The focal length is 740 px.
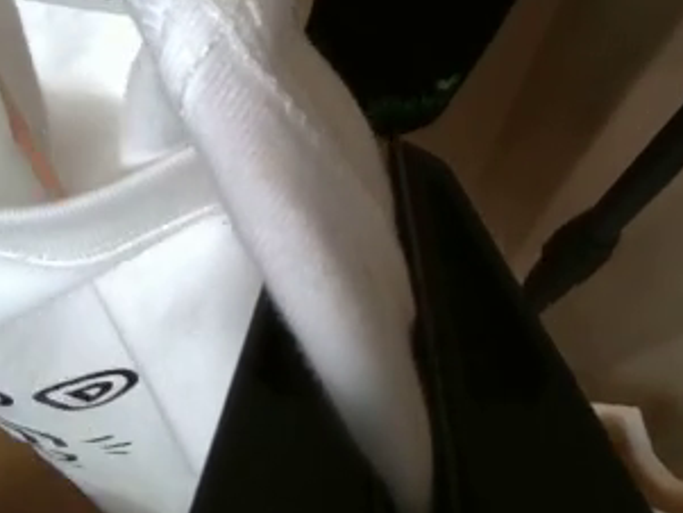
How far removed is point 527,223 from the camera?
1.029 metres

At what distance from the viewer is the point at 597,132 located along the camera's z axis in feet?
2.622

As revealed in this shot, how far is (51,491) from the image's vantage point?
1024 millimetres

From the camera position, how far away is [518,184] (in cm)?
98.5

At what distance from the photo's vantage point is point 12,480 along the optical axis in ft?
3.344
